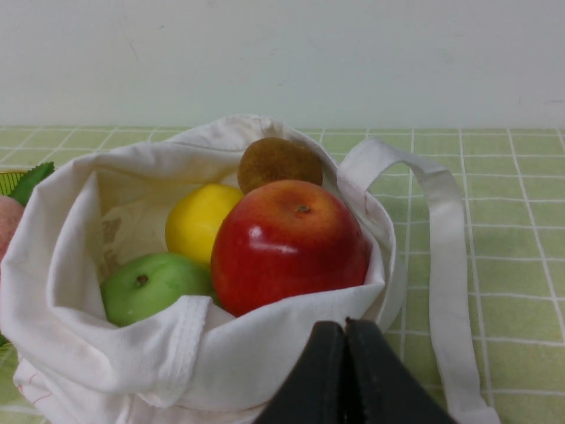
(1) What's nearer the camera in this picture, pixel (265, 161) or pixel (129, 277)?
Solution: pixel (129, 277)
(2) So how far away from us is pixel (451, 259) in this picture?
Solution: 36.4 cm
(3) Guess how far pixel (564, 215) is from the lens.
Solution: 41.3 cm
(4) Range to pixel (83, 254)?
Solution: 26.7 cm
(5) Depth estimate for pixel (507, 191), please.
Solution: 44.5 cm
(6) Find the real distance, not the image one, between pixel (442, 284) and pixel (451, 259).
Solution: 2.4 cm
